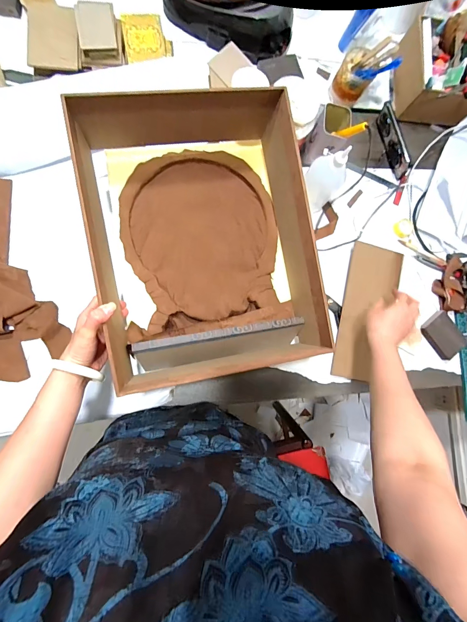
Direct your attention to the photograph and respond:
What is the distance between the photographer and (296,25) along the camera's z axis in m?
0.759

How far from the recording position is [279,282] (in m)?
0.621

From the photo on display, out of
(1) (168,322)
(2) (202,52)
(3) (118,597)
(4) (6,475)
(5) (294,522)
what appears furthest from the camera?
(2) (202,52)

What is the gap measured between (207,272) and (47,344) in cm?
35.6

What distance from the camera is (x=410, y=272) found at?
0.735 metres

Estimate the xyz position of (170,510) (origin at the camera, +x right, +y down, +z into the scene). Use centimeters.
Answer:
(-4.5, 14.2, 21.8)

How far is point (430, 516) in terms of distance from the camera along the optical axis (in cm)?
28.6

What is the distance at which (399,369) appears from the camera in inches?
19.64

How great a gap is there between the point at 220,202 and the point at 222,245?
9.0cm

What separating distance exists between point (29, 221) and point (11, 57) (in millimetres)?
363

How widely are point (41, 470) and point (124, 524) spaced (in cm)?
24.0

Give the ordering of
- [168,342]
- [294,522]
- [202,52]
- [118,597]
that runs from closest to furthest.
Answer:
[118,597] → [294,522] → [168,342] → [202,52]

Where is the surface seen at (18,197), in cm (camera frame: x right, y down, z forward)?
(-45.0, -23.7, 64.0)

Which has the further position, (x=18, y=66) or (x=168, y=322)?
(x=18, y=66)

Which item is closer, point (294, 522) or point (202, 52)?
point (294, 522)

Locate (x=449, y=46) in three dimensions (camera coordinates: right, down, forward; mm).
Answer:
(512, -629, 725)

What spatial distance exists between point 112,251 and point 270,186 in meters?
0.338

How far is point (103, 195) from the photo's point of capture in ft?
1.937

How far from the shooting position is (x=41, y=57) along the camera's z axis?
2.042ft

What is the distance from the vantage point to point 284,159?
53.5 centimetres

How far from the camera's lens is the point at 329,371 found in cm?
69.8

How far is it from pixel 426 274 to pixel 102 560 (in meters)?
0.834

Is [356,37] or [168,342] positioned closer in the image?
[168,342]
